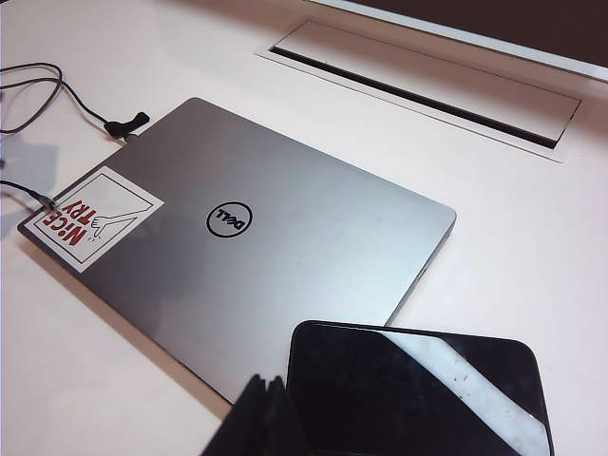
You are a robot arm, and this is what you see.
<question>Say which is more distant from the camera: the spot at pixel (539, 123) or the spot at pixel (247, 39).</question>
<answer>spot at pixel (247, 39)</answer>
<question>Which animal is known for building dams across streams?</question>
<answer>The beaver.</answer>
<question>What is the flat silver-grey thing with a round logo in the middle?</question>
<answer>It's a closed Dell laptop.</answer>
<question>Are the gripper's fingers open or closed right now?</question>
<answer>The gripper looks closed, with its dark fingertips close together at the bottom of the view.</answer>
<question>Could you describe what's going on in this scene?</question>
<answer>A closed grey laptop with a sticker on its lid lies on a white table, with black cables at its left side. A shiny black device with rounded corners sits near the front, partly over the laptop. Behind them is a long panel with a dark slot set into the tabletop.</answer>
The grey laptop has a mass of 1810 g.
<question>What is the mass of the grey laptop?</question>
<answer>The grey laptop has a mass of 1810 g.</answer>
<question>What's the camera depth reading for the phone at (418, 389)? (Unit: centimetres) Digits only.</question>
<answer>27.3</answer>
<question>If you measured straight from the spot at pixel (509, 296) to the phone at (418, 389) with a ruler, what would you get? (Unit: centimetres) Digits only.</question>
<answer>11.8</answer>
